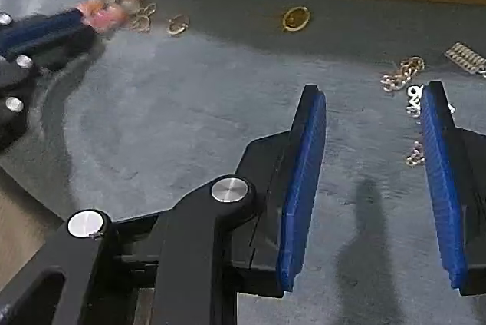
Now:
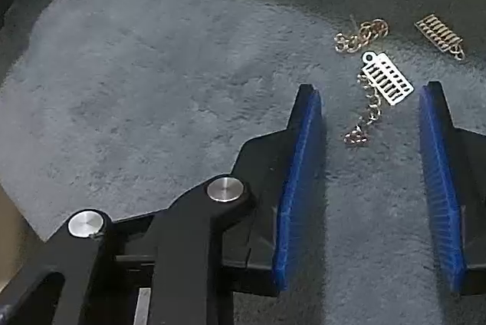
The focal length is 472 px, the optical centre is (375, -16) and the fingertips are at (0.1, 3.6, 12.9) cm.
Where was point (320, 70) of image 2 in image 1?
[373, 110]
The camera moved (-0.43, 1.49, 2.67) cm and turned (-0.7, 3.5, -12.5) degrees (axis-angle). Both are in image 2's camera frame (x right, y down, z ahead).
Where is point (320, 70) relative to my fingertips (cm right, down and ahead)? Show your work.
In image 1: (373, 110)
Lens distortion: too large to triangulate
Depth by eye ~ 14.0 cm
Right of the camera = (x - centre x) * depth / focal length = (320 - 375) * 14.0 / 472 = -1.6 cm
Down from the camera = (y - centre y) * depth / focal length = (70 - (-16)) * 14.0 / 472 = 2.6 cm
From the fingertips = (right, down, depth) - fingertips = (-1.6, 2.6, 14.0) - (0.1, 3.6, 12.9) = (-1.7, -1.0, 1.1) cm
If I closed now, would that point be between the fingertips? maybe
